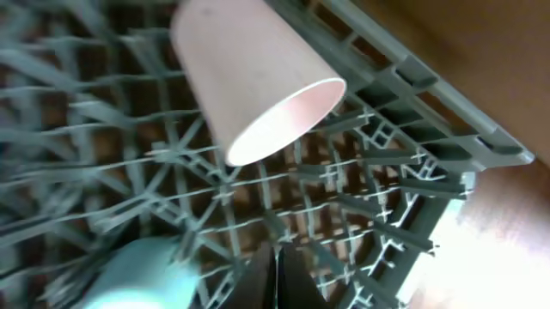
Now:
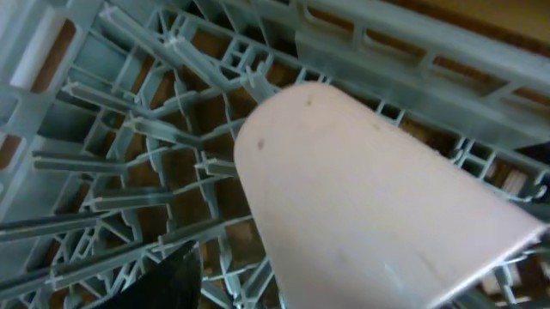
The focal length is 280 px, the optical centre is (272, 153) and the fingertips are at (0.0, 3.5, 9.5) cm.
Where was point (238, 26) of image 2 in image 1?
out of view
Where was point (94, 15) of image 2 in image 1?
out of view
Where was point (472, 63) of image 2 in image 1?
[336, 12]
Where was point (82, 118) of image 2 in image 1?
out of view
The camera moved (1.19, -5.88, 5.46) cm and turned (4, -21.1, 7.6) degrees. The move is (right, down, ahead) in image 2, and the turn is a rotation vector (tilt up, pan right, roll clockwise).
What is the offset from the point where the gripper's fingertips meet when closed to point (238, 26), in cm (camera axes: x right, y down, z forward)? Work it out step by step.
Match in image 1: out of view, so can't triangulate
Estimated depth: about 22.8 cm
Right of the camera: about -2.8 cm
Down from the camera: about -10.5 cm
Offset = (right, down, depth) - fingertips = (-2.8, -10.5, 22.8) - (0.0, 3.5, 9.5) = (-2.8, -14.0, 13.3) cm
Between the fingers? no
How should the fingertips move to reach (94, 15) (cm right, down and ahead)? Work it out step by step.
Match in image 1: out of view, so can't triangulate
Estimated depth: about 21.9 cm
Right of the camera: about -14.2 cm
Down from the camera: about -10.9 cm
Offset = (right, down, depth) - fingertips = (-14.2, -10.9, 21.9) - (0.0, 3.5, 9.5) = (-14.2, -14.4, 12.4) cm
Between the fingers? no
